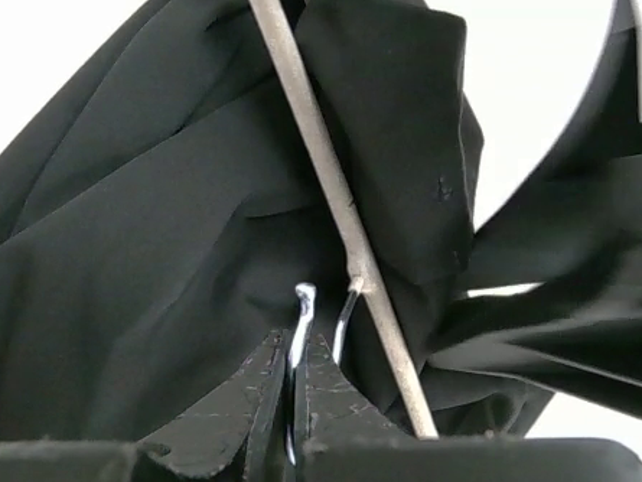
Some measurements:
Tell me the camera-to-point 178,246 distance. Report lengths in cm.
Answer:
Approx. 19.8cm
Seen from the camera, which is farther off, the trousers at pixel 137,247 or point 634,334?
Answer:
The trousers at pixel 137,247
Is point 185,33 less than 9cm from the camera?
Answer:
Nope
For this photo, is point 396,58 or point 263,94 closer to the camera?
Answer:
Point 396,58
